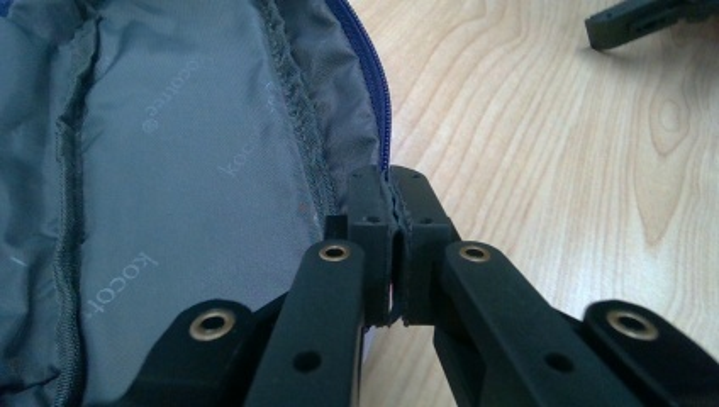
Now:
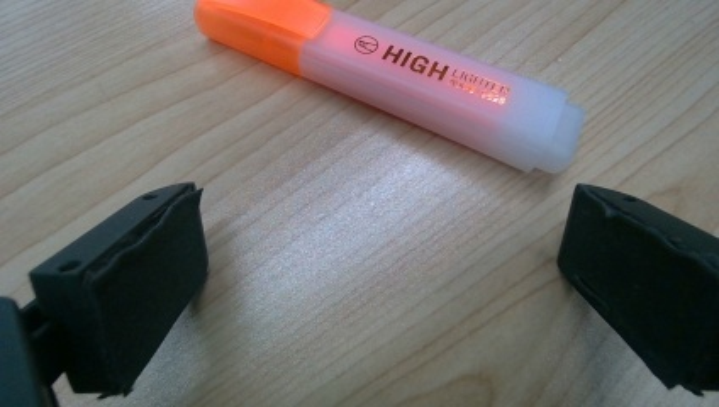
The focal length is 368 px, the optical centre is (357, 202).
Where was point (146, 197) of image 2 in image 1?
on the gripper
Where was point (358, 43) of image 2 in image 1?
out of view
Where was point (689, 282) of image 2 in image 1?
on the gripper
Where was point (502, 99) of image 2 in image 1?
out of view
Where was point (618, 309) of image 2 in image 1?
on the gripper
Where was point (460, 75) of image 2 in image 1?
out of view
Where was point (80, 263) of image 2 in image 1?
on the gripper
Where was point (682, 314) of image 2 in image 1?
on the gripper
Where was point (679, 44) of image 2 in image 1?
out of view
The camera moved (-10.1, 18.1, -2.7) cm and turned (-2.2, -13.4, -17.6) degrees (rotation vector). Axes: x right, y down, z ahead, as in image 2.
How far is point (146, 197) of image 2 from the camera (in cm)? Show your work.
Same point in image 1: it moves with the camera, so can't triangulate
Estimated depth ≈ 7.5 cm
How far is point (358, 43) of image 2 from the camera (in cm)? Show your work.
Same point in image 1: out of view, so can't triangulate
Estimated depth ≈ 10.7 cm
